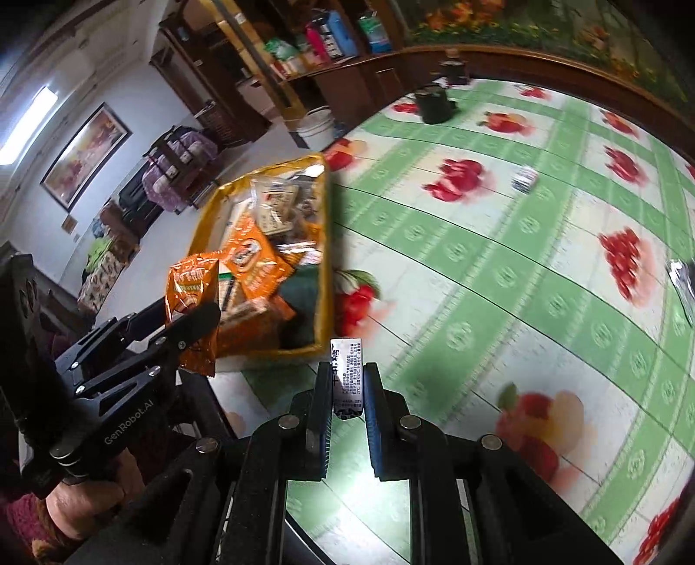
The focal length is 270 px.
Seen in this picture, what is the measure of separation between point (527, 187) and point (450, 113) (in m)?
0.224

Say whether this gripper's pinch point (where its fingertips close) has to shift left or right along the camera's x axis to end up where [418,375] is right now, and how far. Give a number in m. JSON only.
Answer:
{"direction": "right", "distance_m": 0.056}

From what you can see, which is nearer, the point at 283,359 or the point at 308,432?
the point at 308,432

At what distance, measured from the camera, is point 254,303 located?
0.241 metres

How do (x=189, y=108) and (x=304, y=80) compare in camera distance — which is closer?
(x=304, y=80)

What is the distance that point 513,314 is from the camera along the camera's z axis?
0.590ft

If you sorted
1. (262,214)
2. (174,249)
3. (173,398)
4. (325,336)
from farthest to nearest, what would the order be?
(174,249)
(262,214)
(325,336)
(173,398)

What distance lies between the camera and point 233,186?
1.245 feet

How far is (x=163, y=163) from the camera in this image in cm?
224.3

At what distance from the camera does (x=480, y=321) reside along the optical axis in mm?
190

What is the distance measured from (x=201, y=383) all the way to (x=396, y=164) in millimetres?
373

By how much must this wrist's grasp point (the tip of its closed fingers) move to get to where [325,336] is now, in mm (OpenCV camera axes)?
(-15, -7, 79)

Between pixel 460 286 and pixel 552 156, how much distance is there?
0.249 m

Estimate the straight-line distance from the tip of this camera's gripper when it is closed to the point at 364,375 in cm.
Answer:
2.2

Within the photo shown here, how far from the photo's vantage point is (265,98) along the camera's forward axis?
334.7 centimetres

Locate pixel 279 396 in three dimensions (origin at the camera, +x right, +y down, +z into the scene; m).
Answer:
(-0.057, 0.088, 0.226)

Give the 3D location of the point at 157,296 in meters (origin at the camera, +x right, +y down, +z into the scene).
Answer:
(-1.787, -0.030, 2.111)

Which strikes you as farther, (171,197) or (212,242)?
(171,197)

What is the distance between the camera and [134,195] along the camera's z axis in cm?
328.3

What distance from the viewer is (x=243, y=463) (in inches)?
2.45

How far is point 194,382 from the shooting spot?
10.71 inches

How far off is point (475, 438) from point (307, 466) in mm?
140

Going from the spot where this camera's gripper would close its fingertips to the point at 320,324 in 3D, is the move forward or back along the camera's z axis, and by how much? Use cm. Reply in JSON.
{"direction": "forward", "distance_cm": 8.1}

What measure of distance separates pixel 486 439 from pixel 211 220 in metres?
0.419

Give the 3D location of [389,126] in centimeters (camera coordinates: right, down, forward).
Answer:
(8.3, -30.9, 39.8)

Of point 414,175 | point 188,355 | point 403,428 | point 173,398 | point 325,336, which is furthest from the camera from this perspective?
point 414,175

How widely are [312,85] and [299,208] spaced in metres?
2.072
